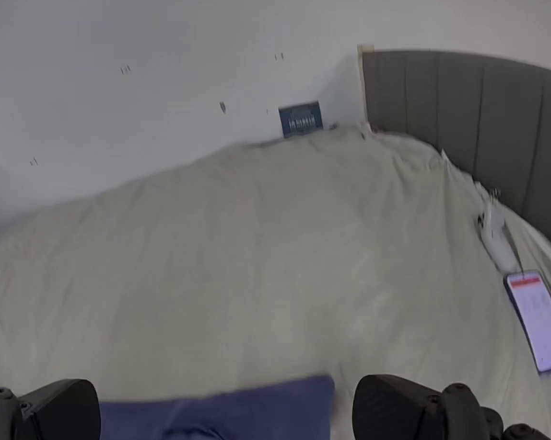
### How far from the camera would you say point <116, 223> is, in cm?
68.9 centimeters

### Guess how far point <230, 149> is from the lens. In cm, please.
111.8 centimeters

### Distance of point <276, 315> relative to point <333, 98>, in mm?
1026 millimeters

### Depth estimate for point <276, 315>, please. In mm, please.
364 millimeters

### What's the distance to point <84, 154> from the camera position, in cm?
101.8 centimeters

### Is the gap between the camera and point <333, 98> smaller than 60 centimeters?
no

